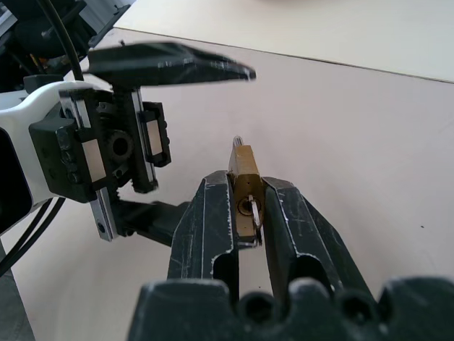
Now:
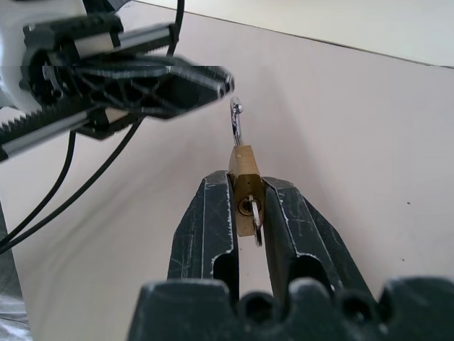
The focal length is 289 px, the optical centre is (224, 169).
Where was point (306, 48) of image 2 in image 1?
[298, 68]
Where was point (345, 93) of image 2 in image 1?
[344, 113]
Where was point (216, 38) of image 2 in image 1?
hidden
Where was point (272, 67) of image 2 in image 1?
[267, 91]
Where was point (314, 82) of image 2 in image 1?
[311, 105]
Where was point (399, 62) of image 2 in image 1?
[394, 78]
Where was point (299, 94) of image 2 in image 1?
[298, 118]
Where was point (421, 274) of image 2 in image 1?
hidden
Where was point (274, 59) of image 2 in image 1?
[267, 82]
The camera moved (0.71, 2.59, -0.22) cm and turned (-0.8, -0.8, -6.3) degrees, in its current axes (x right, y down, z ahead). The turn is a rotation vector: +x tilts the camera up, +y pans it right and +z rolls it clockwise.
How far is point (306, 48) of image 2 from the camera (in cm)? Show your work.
In image 1: (298, 68)
Lens distortion: small
Without the rotation = (298, 68) rotated by (0.8, 0.8, 6.3) degrees = (314, 72)
Parallax in y = 72 - 48 = 24 px
Pixels from centre = 72 - 169 = -97 px
Depth = (focal length * move down - pixels from centre * move ahead) / parallax = (289 * 2.59 - (-97) * (-0.22)) / 24 = (748.51 - 21.34) / 24 = 727.17 / 24 = 30.3 cm
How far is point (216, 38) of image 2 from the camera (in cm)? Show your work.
In image 1: hidden, so can't triangulate
Depth: about 37.8 cm
